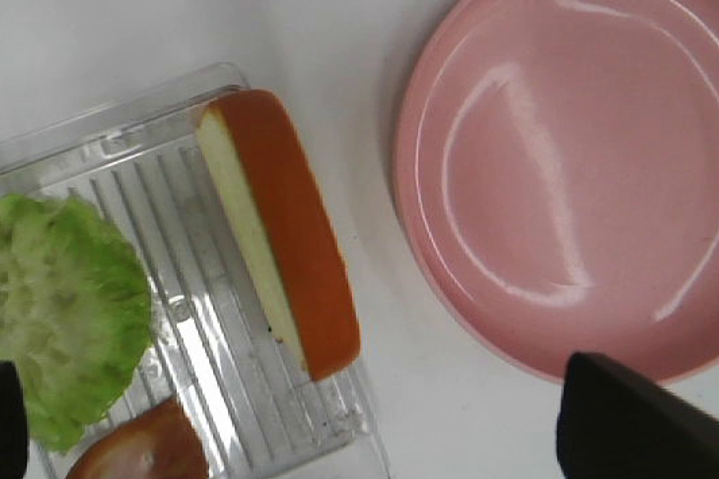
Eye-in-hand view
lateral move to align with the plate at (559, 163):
13.7 centimetres to the right
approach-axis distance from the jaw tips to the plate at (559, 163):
22.0 centimetres
